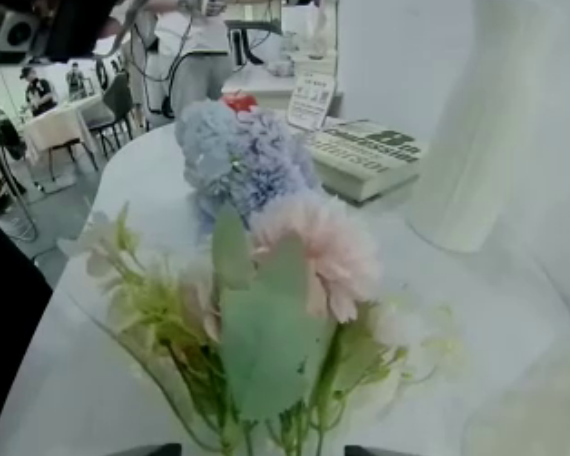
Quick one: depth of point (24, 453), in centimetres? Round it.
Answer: approx. 9 cm
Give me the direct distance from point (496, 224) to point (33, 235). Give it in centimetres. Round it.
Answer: approx. 269 cm
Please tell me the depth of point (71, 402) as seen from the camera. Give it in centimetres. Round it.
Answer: approx. 13 cm
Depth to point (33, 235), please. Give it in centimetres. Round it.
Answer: approx. 174 cm
